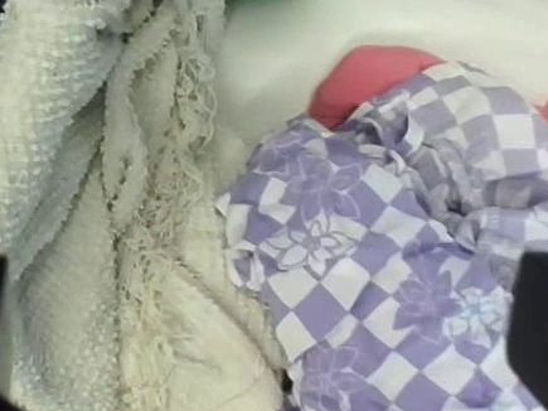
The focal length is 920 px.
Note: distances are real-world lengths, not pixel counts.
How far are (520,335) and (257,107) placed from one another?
278mm

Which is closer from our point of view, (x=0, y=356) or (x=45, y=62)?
(x=0, y=356)

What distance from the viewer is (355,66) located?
16.46 inches

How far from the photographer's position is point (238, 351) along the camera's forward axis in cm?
35.4

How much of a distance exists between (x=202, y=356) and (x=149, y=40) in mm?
119

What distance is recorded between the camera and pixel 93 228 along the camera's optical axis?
330 millimetres

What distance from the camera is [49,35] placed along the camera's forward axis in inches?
10.53

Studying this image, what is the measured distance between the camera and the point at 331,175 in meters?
0.374

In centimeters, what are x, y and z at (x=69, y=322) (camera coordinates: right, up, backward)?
(-7.5, -4.3, -33.3)

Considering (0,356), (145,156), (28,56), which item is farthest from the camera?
(145,156)

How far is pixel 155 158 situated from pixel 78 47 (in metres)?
0.082

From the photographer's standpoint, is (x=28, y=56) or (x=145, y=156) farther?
(x=145, y=156)

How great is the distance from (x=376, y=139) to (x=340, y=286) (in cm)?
7.2

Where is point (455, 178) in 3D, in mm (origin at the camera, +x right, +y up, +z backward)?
(72, 11, -396)

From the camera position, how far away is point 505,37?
1.481 feet

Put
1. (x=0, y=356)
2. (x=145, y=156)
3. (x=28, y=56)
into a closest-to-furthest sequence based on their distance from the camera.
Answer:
(x=0, y=356) → (x=28, y=56) → (x=145, y=156)

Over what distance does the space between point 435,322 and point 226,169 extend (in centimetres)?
10.3

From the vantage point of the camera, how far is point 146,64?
1.073 ft

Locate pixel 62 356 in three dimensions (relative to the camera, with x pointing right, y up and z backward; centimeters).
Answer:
(-7.8, -5.6, -33.4)

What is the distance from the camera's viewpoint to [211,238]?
0.365m

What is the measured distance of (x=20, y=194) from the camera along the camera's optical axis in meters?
0.284
